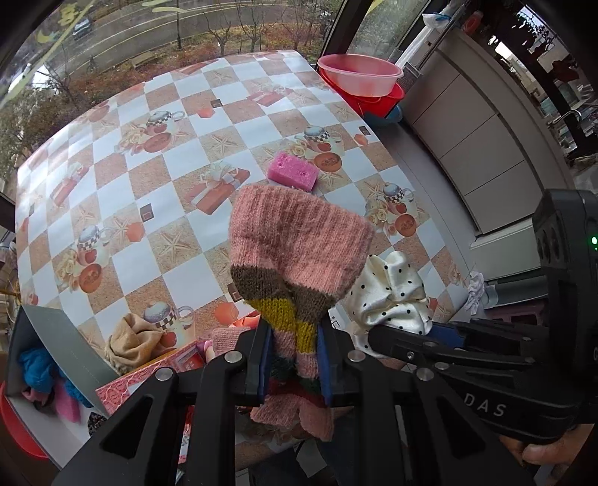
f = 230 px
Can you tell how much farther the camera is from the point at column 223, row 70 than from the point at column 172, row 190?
around 2.7 inches
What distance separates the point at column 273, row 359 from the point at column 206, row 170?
around 12.1 inches
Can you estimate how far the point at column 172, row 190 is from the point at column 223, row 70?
around 12.6 inches
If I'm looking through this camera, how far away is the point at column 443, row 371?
around 3.0 inches
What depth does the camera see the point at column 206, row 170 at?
around 12.5 inches
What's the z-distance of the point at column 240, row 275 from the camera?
around 4.0 inches
